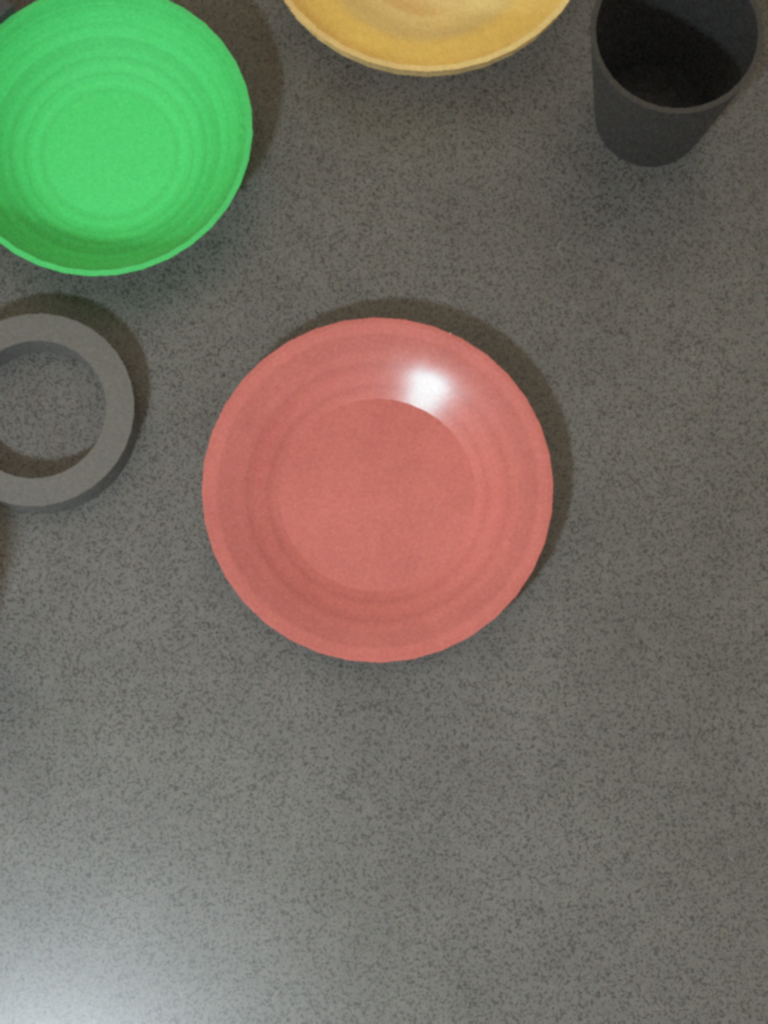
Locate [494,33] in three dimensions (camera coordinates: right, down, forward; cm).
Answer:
(6.2, -26.8, 115.2)

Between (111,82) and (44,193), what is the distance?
0.075 m

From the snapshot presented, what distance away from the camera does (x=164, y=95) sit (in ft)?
3.794

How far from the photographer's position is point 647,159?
1.136m

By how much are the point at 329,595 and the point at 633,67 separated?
0.345 metres

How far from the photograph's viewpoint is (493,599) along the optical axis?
3.570 feet

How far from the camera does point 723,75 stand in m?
1.108

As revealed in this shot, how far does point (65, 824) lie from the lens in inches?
42.84

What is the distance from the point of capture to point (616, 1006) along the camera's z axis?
3.510 feet

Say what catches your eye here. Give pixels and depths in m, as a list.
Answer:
- plate [377, 490]: 1.116 m
- bowl [115, 133]: 1.154 m

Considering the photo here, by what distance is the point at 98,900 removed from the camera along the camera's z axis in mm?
1081

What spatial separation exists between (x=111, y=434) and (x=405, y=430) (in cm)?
15.9

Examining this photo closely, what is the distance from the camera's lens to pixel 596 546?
1.114 meters

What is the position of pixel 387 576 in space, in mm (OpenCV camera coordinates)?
(2, 35, 1107)

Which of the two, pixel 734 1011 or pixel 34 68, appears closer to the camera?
pixel 734 1011

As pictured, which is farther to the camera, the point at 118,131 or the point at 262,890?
the point at 118,131

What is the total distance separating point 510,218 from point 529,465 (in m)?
0.146

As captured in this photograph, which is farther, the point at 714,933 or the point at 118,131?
the point at 118,131
